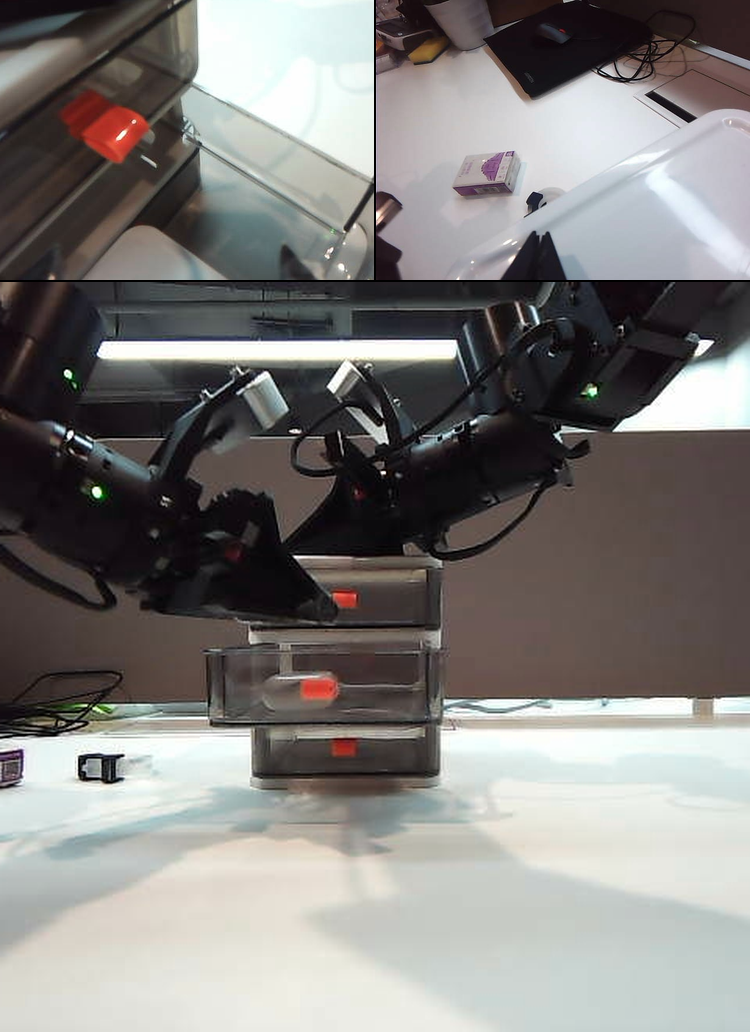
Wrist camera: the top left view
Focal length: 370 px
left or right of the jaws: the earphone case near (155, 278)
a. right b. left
b.
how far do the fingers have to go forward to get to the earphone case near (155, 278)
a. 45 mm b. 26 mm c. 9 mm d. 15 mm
b.
